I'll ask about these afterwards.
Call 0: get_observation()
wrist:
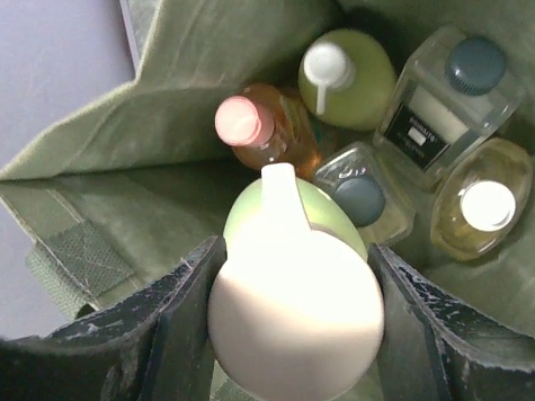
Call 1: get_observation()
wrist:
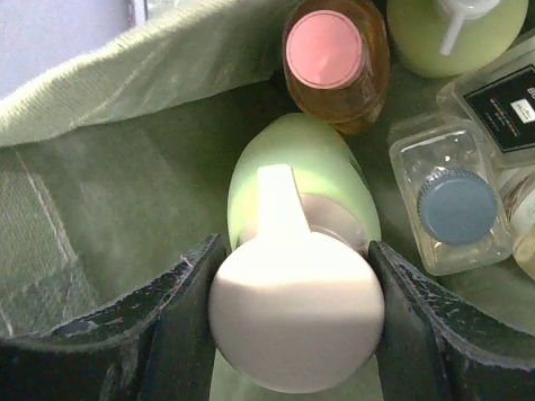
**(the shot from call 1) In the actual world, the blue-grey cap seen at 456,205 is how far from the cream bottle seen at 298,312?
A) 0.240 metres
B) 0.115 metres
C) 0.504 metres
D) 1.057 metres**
B)

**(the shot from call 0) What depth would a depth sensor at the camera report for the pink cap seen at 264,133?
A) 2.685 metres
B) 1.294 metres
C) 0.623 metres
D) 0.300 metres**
D)

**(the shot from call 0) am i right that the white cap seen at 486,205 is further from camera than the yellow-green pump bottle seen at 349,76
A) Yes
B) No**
B)

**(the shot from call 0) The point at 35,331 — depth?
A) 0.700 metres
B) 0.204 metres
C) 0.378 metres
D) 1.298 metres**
C)

